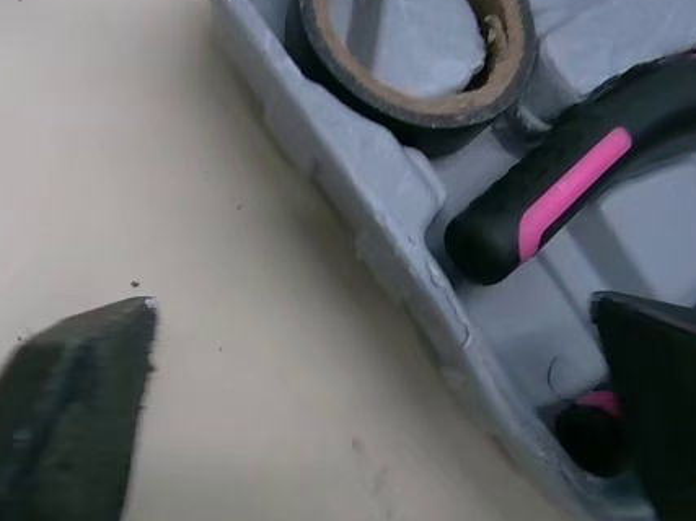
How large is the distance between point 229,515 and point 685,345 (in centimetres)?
7.2

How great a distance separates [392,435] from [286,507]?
0.021 meters

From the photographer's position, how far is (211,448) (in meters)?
0.103

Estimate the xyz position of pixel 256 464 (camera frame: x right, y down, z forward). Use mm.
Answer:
(-15, 34, 104)

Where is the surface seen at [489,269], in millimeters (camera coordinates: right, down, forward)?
(23, 1, 105)

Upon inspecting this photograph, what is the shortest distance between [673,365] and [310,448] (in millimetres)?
58

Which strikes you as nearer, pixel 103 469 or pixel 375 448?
pixel 103 469

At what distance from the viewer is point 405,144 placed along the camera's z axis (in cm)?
10.8

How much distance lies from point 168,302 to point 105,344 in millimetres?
33

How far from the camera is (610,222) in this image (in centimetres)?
11.7

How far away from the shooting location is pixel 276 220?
0.370ft

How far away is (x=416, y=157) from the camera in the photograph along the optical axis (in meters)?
0.102

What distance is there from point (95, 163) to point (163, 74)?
0.020 meters

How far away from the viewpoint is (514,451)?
101 mm

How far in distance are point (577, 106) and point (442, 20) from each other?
0.028 metres

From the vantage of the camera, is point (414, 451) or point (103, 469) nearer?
point (103, 469)

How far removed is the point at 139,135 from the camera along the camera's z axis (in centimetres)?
11.4

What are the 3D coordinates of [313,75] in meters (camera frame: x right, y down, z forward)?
(-0.006, -0.030, 0.105)

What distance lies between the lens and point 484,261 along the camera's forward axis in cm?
10.4

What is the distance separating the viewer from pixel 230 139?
11.4 cm
